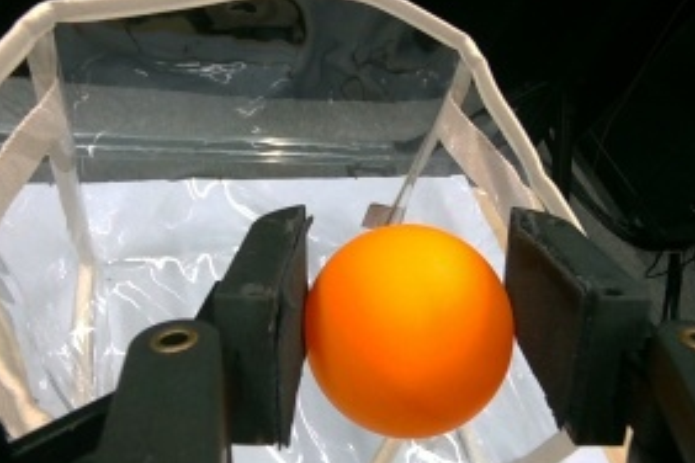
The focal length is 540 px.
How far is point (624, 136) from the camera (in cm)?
145.9
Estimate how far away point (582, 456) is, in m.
0.387
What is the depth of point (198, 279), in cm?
38.4
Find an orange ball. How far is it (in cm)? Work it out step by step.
Position in the image: (410, 316)
Endpoints: (409, 225), (409, 437)
Apparent size = 437 - 225 = 212 px
Real size ≈ 3.6 cm
Distance = focal length · real size / apparent size = 540 · 3.6 / 212 = 9.2 cm
